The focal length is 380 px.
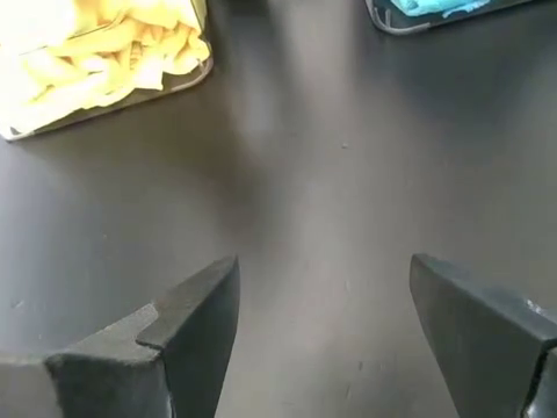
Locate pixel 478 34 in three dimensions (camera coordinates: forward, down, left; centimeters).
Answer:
(30.9, -14.7, -16.8)

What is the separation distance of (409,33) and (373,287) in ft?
0.744

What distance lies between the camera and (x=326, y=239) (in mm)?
260

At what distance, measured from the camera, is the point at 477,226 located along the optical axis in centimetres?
24.1

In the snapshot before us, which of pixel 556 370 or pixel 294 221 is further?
pixel 294 221

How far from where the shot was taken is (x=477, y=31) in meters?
0.311

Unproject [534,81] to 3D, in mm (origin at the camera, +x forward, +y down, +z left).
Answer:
(278, -97, -195)

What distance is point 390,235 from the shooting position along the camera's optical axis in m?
0.251

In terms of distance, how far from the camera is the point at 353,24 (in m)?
0.344

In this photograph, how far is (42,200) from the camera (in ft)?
1.097

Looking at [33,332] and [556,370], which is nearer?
[556,370]

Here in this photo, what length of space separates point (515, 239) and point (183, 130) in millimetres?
269

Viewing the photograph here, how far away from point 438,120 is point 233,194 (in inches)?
6.54

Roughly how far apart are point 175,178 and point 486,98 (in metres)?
0.252

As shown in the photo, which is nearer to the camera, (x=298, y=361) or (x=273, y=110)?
(x=298, y=361)

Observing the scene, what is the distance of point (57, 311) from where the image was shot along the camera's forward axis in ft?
0.925

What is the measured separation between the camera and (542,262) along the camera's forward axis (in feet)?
0.729

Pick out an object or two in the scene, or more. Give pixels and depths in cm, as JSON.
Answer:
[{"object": "table", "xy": [322, 325], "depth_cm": 23.6}]
